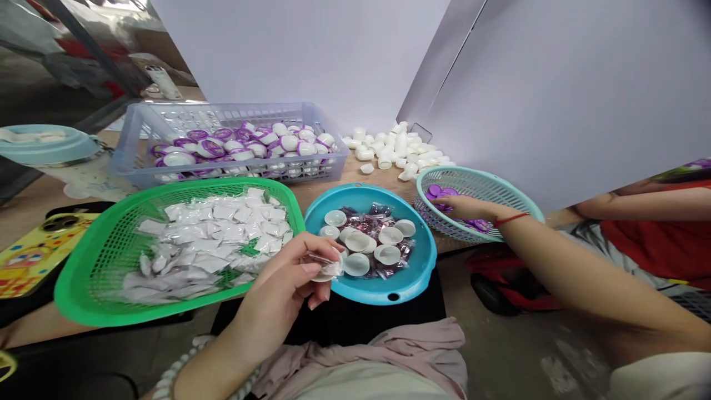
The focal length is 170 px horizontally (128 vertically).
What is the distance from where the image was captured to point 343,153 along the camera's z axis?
1.378 feet

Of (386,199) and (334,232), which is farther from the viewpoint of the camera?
(386,199)

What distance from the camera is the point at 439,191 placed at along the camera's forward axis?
0.537 metres

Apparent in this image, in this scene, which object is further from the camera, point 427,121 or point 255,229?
point 427,121

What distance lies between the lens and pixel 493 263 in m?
1.082

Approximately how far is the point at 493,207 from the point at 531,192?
1.568 metres

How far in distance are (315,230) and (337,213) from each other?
6.4 centimetres

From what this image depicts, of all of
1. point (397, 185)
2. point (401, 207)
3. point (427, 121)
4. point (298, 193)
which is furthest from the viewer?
point (427, 121)

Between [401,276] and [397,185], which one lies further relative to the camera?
[397,185]

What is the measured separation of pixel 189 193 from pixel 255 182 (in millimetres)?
120

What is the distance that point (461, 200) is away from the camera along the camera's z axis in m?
0.373

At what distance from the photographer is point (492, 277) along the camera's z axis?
1063 mm

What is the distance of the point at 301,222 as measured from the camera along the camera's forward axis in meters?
0.292

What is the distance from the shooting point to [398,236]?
0.342m

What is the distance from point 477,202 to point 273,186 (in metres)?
0.406

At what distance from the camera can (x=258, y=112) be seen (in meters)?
0.486

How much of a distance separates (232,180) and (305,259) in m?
0.285

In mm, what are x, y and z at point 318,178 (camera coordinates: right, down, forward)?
(-102, -91, 507)

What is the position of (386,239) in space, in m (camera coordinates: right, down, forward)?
(0.063, 0.097, 0.341)

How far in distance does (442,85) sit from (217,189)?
82.1cm

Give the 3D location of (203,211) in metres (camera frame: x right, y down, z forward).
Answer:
(-0.286, 0.023, 0.330)

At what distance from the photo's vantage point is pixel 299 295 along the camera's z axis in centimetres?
18.4

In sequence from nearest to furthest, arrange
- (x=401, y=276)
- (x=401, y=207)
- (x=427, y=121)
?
(x=401, y=276), (x=401, y=207), (x=427, y=121)
